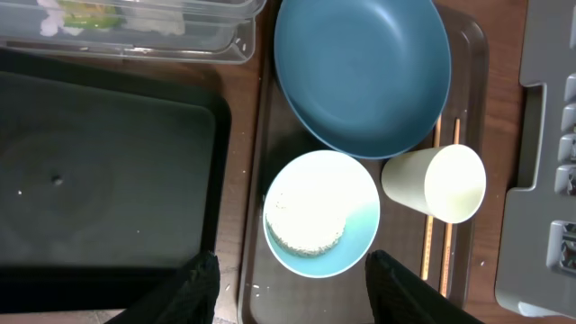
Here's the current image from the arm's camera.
- Turning the photo upside down by spinning it 180 degrees, on which side would the black tray located at (x=114, y=138) appear, left or right?
- Right.
- Suppose I mirror this picture across its horizontal axis. Would the black tray located at (x=114, y=138) then appear on the right or left?
- Left.
